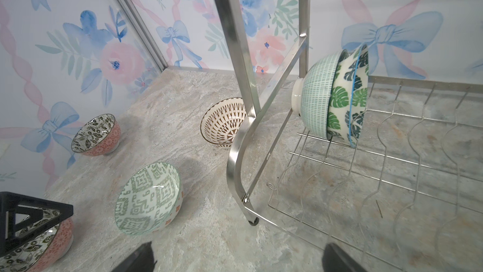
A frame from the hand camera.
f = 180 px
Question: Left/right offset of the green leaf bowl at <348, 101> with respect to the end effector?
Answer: Right 4.8 inches.

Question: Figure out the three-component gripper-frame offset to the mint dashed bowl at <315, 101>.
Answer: Right 3.9 inches, then up 1.5 inches, then forward 6.4 inches.

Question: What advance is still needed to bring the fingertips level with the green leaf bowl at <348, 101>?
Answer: About 5.3 inches.

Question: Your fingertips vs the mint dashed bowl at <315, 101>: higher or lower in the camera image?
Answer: Lower.

